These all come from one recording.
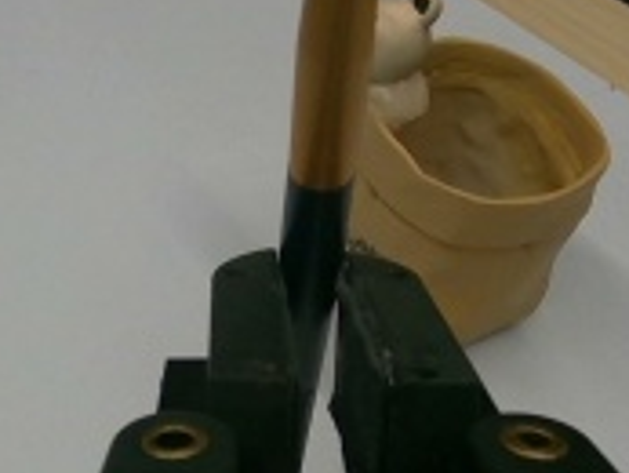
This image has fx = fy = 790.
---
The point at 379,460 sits 0.078 m from the camera.
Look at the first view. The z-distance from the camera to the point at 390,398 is 0.077 m.
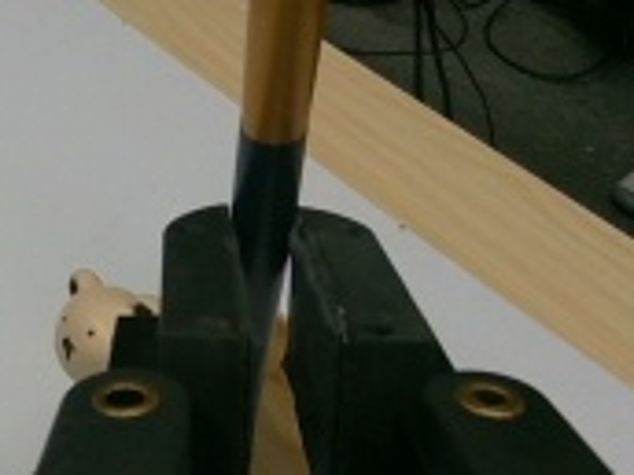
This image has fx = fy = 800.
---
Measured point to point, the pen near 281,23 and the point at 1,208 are 0.288 m apart.
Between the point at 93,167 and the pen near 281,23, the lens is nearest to the pen near 281,23.
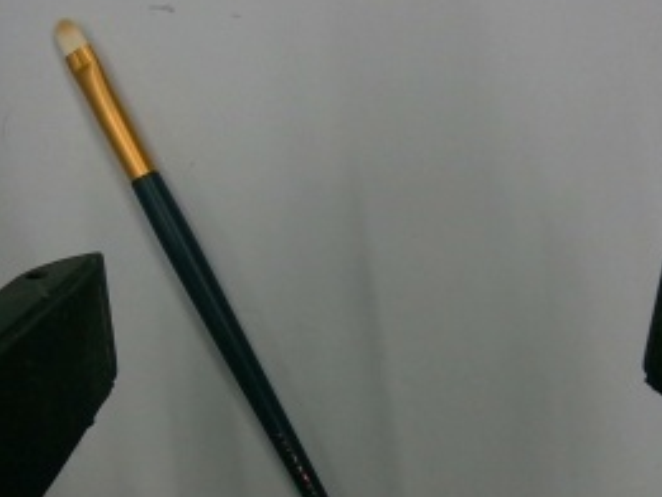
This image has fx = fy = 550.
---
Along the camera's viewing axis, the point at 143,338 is 0.138 m out.
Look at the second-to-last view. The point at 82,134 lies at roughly 0.371 m from the camera.
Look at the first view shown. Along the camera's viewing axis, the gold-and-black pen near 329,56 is 0.077 m out.
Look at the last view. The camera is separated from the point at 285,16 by 0.149 m.
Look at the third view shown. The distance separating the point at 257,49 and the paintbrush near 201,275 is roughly 0.062 m.
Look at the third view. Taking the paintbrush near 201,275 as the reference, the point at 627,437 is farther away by 0.030 m.
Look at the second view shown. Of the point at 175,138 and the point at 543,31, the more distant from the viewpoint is the point at 543,31.
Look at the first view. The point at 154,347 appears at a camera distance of 0.258 m.
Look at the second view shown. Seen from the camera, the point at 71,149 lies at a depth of 0.362 m.
